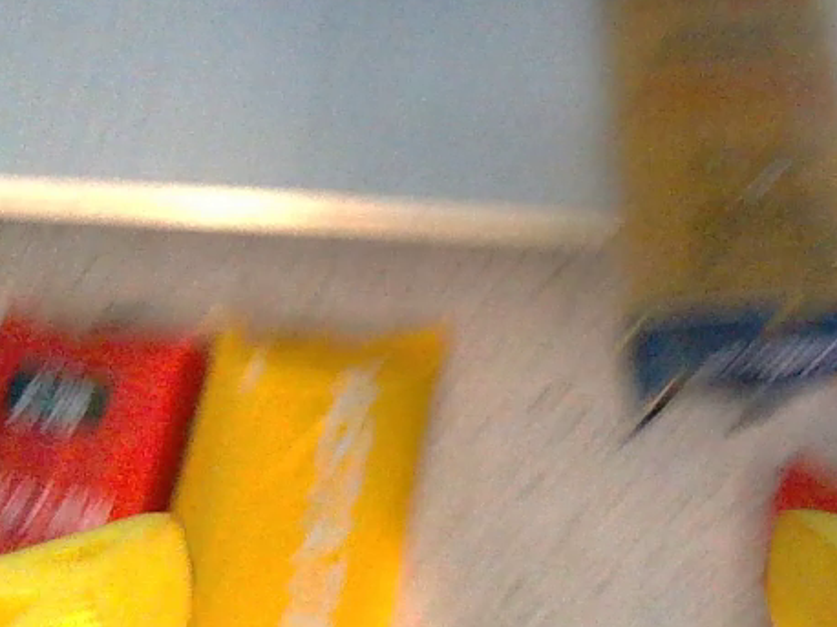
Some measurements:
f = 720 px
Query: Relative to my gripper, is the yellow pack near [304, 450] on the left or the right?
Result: Left.
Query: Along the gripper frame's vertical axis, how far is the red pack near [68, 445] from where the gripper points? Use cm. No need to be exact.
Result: 9 cm down.
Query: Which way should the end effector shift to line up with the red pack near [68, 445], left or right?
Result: Left.
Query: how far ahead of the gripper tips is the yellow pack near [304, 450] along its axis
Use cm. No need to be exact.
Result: 13 cm.
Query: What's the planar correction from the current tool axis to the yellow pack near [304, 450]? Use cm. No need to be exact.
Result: 6 cm to the left; 9 cm down.
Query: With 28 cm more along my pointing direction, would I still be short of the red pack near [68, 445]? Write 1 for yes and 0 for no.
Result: 0
